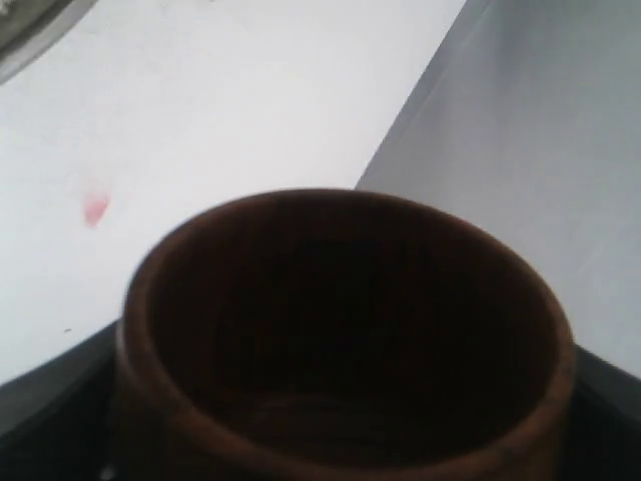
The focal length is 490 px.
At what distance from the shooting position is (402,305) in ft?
0.394

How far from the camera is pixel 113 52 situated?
0.210 meters

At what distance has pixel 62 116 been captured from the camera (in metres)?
0.211

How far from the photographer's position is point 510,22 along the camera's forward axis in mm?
537

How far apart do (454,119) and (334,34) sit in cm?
30.9

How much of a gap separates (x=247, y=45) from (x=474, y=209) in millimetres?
395

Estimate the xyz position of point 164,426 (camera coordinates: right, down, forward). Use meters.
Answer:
(-0.020, 0.026, 0.063)

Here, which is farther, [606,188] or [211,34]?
[606,188]

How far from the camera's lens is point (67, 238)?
25.9 cm

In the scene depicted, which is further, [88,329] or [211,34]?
[88,329]

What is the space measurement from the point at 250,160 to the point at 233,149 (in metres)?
0.025

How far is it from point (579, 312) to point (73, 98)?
0.517 m

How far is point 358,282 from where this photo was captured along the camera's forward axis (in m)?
0.121

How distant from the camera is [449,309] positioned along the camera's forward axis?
0.372ft

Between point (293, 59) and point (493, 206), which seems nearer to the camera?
point (293, 59)

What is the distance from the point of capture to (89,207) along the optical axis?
0.842 ft

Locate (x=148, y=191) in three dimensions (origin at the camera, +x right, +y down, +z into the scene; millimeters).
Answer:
(-97, -17, 282)

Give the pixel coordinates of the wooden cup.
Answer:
(341, 456)
